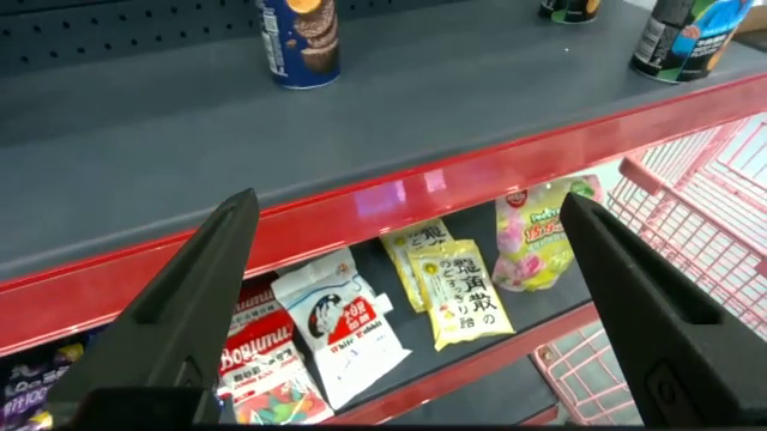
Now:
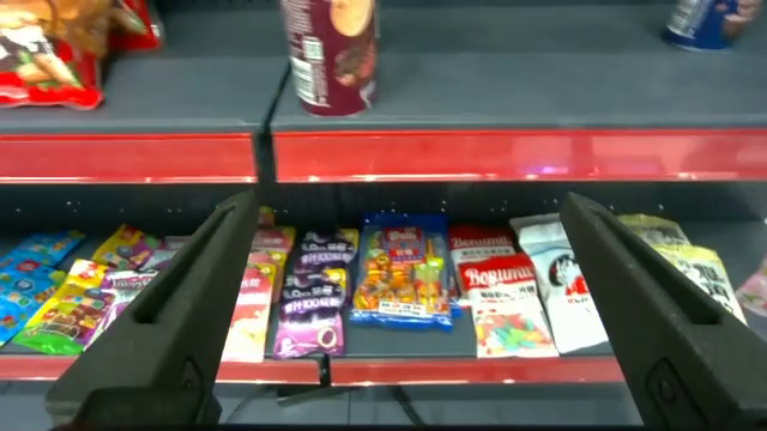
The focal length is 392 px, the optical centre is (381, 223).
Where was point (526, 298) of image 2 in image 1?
[287, 364]
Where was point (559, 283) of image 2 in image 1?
[320, 332]
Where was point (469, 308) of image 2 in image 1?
[228, 396]
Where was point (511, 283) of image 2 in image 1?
[267, 352]
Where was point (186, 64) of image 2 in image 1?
out of view
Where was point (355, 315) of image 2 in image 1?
out of view
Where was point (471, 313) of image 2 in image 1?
[231, 401]
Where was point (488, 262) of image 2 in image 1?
[243, 333]
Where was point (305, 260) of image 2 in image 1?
[7, 411]
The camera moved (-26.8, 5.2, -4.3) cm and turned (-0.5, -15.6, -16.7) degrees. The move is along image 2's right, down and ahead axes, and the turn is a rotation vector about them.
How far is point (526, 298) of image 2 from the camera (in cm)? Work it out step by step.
In image 1: (287, 364)
Lens distortion: small
Without the rotation = (287, 364) rotated by (0.5, 15.6, 16.7) degrees = (360, 338)
Shift in x = 360 - 526 = -166 px
Pixels from centre = 360 - 381 = -21 px
Depth = (focal length * move right - pixels from centre * move ahead) / shift = (392 * (-26.8) - (-21) * (-4.3)) / (-166) = (-10505.6 - 90.3) / (-166) = -10595.9 / (-166) = 63.8 cm
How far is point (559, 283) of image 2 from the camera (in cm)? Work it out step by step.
In image 1: (320, 332)
Lens distortion: small
Without the rotation = (320, 332) rotated by (0.5, 15.6, 16.7) degrees = (398, 320)
Shift in x = 398 - 559 = -161 px
Pixels from centre = 398 - 381 = 17 px
Depth = (focal length * move right - pixels from centre * move ahead) / shift = (392 * (-26.8) - 17 * (-4.3)) / (-161) = (-10505.6 - (-73.1)) / (-161) = -10432.5 / (-161) = 64.8 cm
